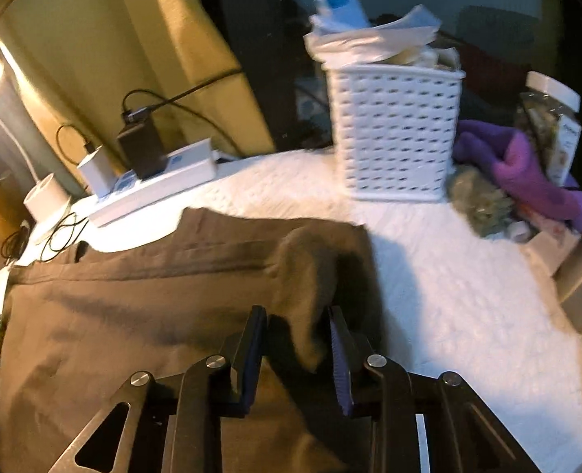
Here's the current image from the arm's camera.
1. What is the direct line distance between the surface at 340,461 and the surface at 134,92?
[1] 83 millimetres
[2] 345 millimetres
[3] 169 millimetres
2
2. What's the spatial distance between the surface at 107,206 and the surface at 351,174?
[1] 481 millimetres
[2] 279 millimetres
2
3. Compute the depth of the surface at 446,306 in camera coordinates.
[1] 36 millimetres
[2] 245 millimetres
[3] 69 millimetres
[4] 130 millimetres
4
4. What distance separates the surface at 340,461 from the camera?
[1] 77 millimetres
[2] 166 millimetres
[3] 361 millimetres
1
5. Say which is more distant from the camera: the surface at 134,92 or the surface at 435,321.
[1] the surface at 435,321
[2] the surface at 134,92
2
6. Distance of the surface at 107,206 from camera < 500 millimetres?
[1] Yes
[2] No
1
7. Please estimate how far the surface at 446,306 lies from the surface at 435,321.
13 millimetres
